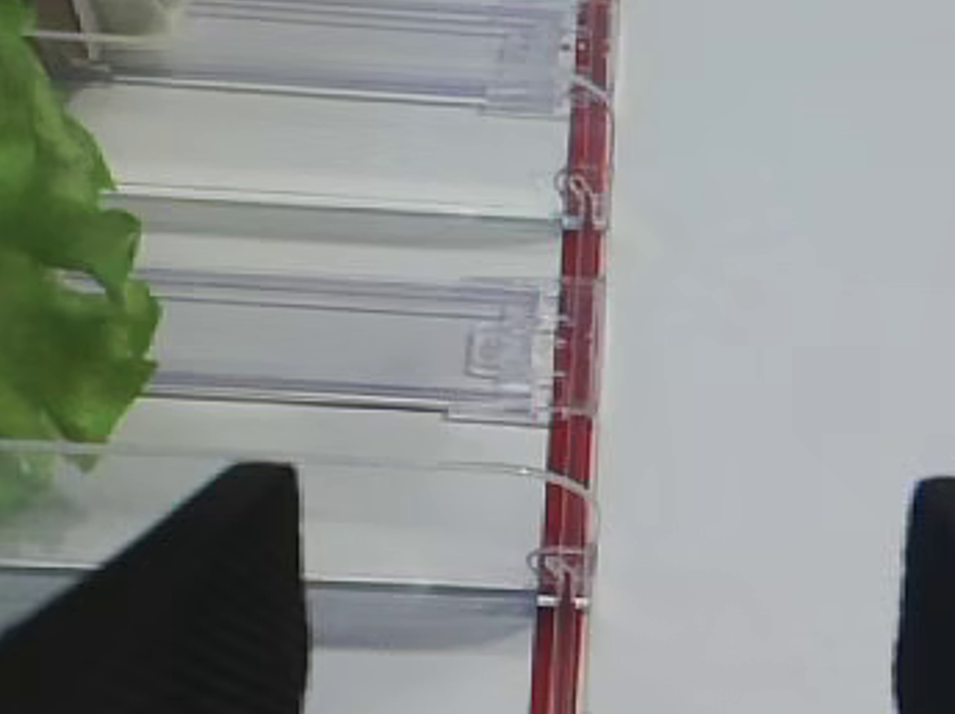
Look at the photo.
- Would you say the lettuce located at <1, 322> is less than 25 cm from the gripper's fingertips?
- Yes.
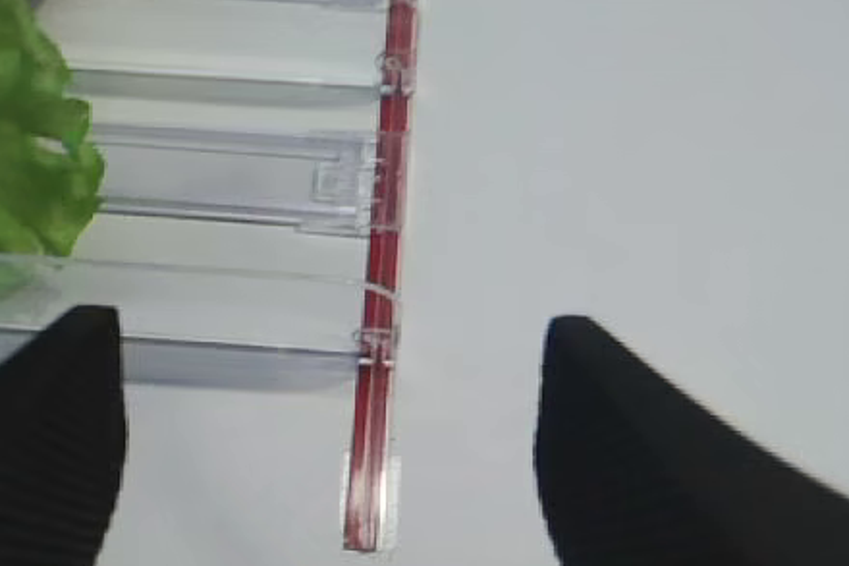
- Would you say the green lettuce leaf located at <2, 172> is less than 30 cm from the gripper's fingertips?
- Yes.
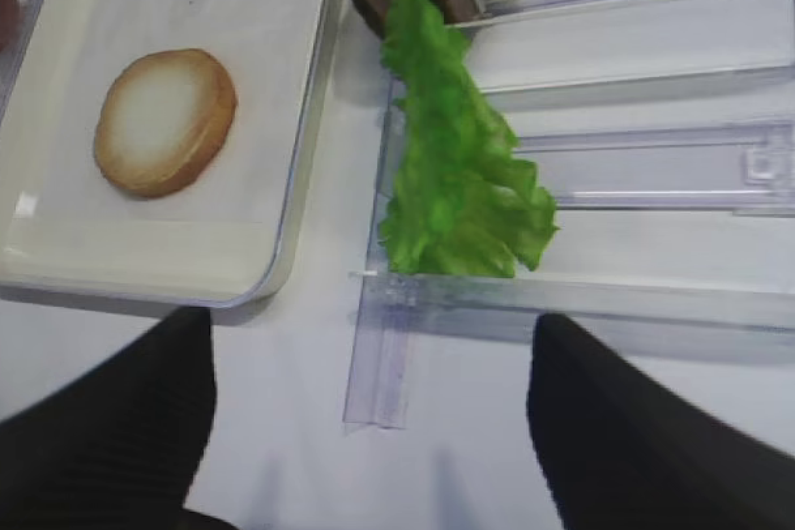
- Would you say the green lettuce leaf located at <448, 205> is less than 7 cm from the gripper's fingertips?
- No.
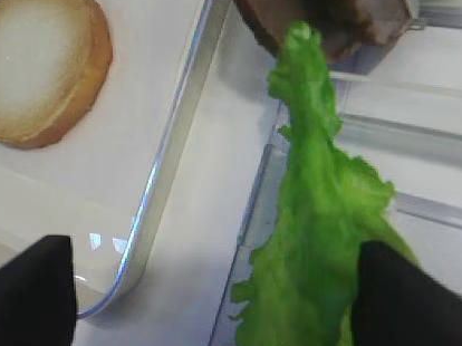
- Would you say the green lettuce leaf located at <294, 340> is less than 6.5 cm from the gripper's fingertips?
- Yes.
